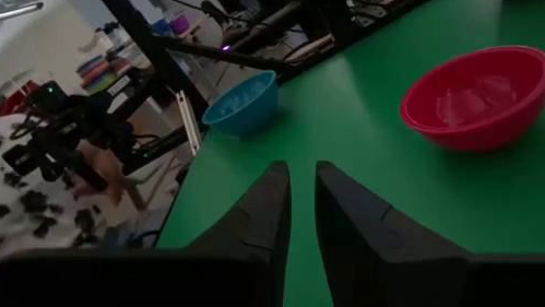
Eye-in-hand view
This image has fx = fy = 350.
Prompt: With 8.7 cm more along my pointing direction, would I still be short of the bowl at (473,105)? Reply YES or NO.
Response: YES

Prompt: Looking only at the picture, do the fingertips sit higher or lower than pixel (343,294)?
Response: The fingertips are higher in the picture.

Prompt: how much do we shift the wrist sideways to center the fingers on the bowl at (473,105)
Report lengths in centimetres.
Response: For the bowl at (473,105): 18.1 cm right.

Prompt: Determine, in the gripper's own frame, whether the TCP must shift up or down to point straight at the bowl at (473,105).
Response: Shift down.

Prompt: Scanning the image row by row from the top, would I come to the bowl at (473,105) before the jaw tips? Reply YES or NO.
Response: YES.

